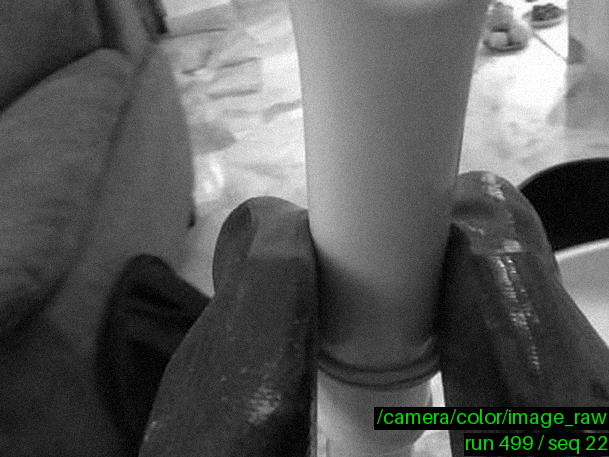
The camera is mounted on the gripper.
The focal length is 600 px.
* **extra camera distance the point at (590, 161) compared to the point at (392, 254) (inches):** 32.7
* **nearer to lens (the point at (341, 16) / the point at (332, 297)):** point at (341, 16)
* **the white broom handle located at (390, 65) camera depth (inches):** 2.5
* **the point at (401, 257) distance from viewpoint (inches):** 3.2
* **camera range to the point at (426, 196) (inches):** 3.0
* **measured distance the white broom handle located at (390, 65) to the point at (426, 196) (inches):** 0.8
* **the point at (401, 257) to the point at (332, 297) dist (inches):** 0.5
